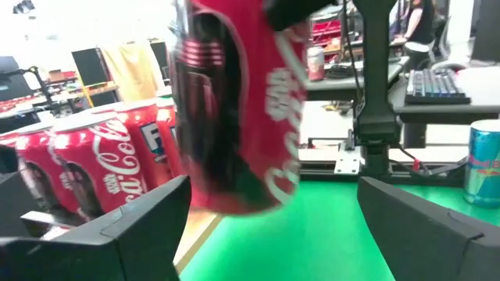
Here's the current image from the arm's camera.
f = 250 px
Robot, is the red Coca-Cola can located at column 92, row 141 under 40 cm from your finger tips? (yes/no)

yes

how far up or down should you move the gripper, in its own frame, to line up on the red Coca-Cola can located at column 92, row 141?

down by 2.0 cm

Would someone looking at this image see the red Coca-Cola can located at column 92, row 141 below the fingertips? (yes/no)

no

